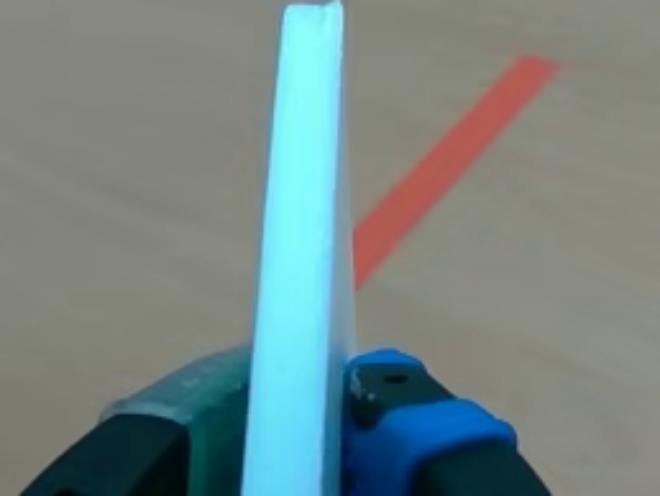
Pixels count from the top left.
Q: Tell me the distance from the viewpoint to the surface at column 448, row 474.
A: 3.5 in
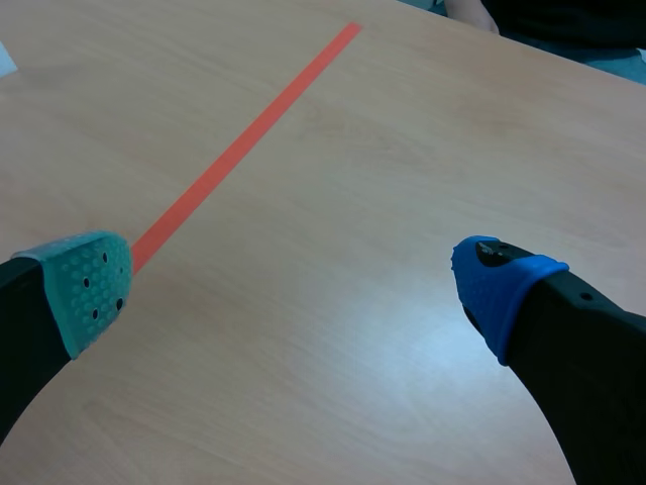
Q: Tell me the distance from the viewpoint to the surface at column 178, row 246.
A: 13.2 in
